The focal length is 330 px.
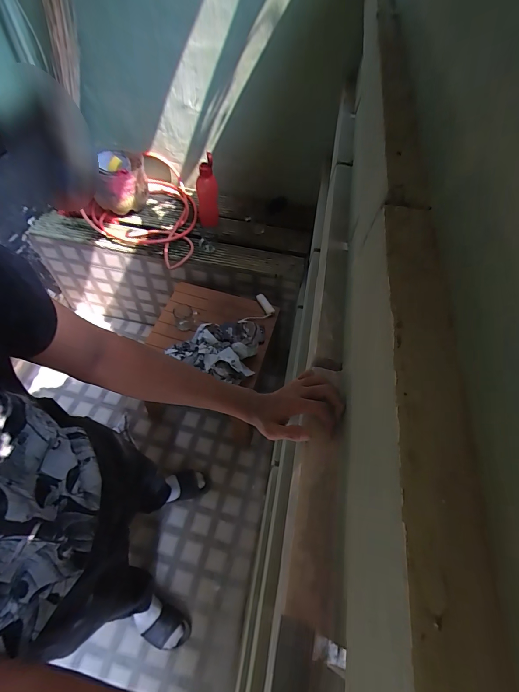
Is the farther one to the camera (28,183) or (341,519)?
(28,183)

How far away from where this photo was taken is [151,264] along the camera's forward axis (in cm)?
140.7

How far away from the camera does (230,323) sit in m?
1.331

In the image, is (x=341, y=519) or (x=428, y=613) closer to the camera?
(x=428, y=613)

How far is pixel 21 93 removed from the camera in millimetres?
1205

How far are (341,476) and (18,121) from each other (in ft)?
5.317

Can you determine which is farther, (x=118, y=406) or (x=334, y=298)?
(x=118, y=406)

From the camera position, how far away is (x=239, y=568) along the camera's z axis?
1263mm

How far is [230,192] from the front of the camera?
1574 millimetres

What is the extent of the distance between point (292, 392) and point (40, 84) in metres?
1.477

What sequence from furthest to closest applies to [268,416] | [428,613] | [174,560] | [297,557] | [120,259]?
[120,259] > [174,560] > [268,416] > [297,557] > [428,613]

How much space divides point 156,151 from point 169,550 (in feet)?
5.337

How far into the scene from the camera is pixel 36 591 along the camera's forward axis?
37.0 centimetres

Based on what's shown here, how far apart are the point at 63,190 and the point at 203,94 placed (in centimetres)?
65.9

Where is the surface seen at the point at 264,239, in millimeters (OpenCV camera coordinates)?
(20, -466, 1458)

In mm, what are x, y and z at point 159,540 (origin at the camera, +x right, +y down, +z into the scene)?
(-387, 757, 1301)

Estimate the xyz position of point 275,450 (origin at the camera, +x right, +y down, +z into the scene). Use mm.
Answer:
(49, 315, 1008)

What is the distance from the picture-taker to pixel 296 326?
136.4 centimetres

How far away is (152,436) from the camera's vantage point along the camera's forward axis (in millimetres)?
1484

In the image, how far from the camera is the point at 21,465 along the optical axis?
34.2cm

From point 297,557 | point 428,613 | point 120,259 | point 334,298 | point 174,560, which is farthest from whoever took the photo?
point 120,259

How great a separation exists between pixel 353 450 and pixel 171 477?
3.676ft

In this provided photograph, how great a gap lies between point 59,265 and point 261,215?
94.7 centimetres
